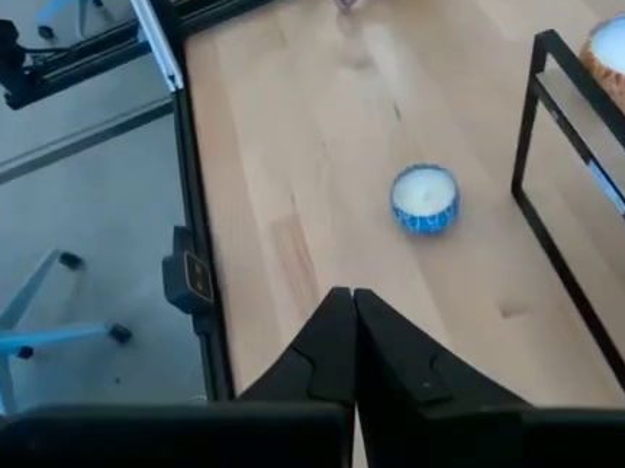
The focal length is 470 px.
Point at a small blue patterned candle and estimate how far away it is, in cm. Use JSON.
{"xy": [424, 190], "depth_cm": 43.2}
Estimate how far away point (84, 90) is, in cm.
216.7
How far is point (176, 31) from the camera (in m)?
0.674
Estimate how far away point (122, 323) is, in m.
1.476
